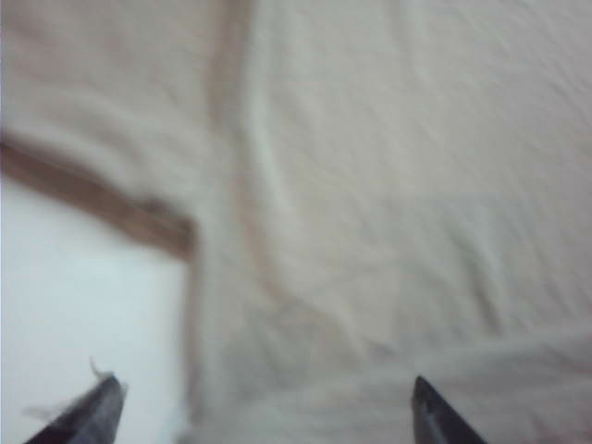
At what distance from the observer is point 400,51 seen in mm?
240

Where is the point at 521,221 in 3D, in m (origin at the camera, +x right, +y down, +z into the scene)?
(0.124, -0.001, 0.241)

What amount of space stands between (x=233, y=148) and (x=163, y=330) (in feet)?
0.289

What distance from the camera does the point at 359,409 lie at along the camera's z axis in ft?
0.608

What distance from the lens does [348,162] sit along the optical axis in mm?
216

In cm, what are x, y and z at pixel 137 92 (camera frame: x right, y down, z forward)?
(-7.7, -6.0, 19.4)

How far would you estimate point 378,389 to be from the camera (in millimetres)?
188

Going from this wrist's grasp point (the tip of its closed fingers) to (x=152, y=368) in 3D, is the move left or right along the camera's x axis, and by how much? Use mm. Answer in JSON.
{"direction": "left", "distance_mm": 50}

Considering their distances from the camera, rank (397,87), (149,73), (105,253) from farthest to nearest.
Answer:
(397,87), (149,73), (105,253)

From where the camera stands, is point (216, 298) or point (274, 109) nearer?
point (216, 298)

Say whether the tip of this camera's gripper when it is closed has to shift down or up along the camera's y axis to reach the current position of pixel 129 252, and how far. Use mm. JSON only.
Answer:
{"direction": "up", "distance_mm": 26}

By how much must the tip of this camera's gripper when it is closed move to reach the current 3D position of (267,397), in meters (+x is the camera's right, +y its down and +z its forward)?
(-0.006, 0.035, 0.082)

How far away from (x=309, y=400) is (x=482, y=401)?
0.270 feet

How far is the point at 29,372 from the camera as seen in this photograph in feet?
0.503

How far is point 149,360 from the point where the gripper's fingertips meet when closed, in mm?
90

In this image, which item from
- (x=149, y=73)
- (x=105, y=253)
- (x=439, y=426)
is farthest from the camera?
(x=149, y=73)

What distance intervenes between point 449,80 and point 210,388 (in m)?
0.208

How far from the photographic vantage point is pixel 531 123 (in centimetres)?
25.9

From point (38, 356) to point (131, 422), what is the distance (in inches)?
1.66

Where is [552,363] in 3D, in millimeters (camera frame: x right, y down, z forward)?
(125, 71, 213)

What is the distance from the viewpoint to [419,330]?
0.668ft

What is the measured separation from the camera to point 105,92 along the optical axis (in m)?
0.189

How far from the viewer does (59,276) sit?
16.5 centimetres

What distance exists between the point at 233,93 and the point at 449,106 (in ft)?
0.400

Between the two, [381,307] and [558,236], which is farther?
[558,236]

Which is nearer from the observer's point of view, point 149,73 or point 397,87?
point 149,73

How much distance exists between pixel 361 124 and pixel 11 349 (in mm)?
182
